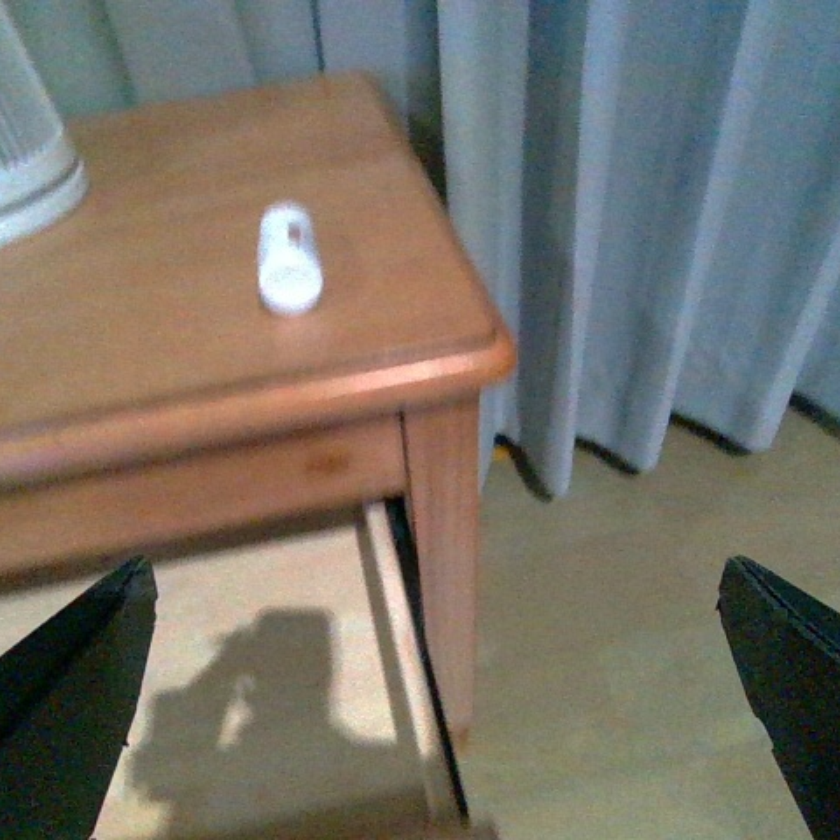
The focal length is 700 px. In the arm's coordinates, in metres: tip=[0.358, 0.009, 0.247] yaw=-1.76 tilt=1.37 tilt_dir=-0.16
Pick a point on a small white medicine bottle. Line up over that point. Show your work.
Small white medicine bottle: pixel (286, 261)
Where the gripper would land: (473, 834)
Gap right in the picture ~ -0.061 m
Gap up in the picture ~ 0.236 m
Picture right, in the arm's axes = (cos(yaw), sin(yaw)) = (cos(-1.76), sin(-1.76)) = (-0.188, -0.982)
Picture up, in the arm's axes = (-sin(yaw), cos(yaw)) = (0.982, -0.188)
Move = gap right * picture right + gap up * picture up = -0.061 * (-0.188, -0.982) + 0.236 * (0.982, -0.188) = (0.243, 0.016) m
New position = tip + move = (0.358, 0.009) + (0.243, 0.016) = (0.601, 0.025) m
Length of the move = sqrt(0.243**2 + 0.016**2) = 0.244 m
Lined up to begin with (within 0.02 m)? 0.244 >= 0.02, so no
